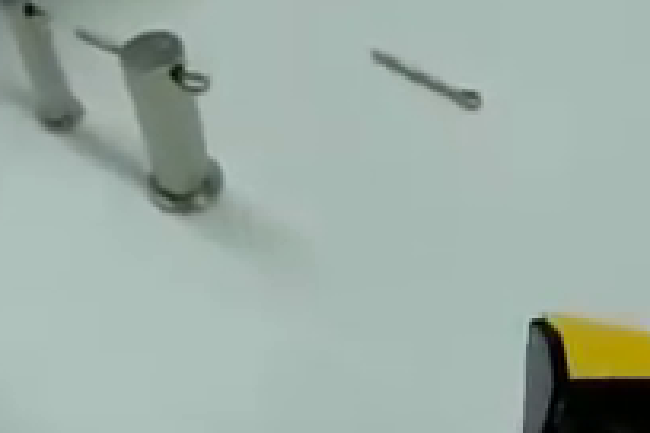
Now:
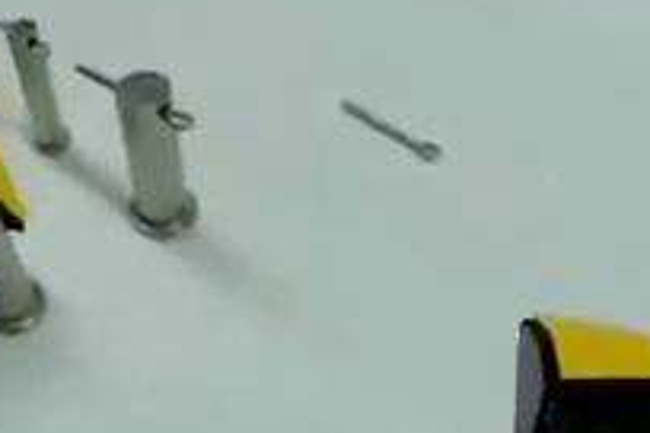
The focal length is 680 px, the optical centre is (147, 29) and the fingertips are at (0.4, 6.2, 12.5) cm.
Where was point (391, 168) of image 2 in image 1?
[430, 120]
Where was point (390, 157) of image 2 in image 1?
[428, 108]
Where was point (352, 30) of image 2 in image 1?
out of view
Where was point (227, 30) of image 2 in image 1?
out of view
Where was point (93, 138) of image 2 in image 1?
[104, 109]
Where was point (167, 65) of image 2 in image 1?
[176, 23]
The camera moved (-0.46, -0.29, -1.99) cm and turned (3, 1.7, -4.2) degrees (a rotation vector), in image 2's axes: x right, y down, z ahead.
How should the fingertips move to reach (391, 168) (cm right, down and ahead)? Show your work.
Same point in image 1: (430, 120)
Lens distortion: too large to triangulate
Depth by eye ≈ 26.1 cm
Right of the camera ≈ 10.0 cm
Down from the camera ≈ 5.7 cm
Offset = (right, down, depth) - fingertips = (10.0, 5.7, 26.1) - (0.4, 6.2, 12.5) = (9.6, -0.5, 13.6) cm
Between the fingers? no
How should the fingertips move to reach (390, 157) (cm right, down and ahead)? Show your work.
Same point in image 1: (428, 108)
Lens distortion: too large to triangulate
Depth by eye ≈ 26.6 cm
Right of the camera ≈ 10.1 cm
Down from the camera ≈ 5.3 cm
Offset = (right, down, depth) - fingertips = (10.1, 5.3, 26.6) - (0.4, 6.2, 12.5) = (9.7, -0.9, 14.1) cm
Between the fingers? no
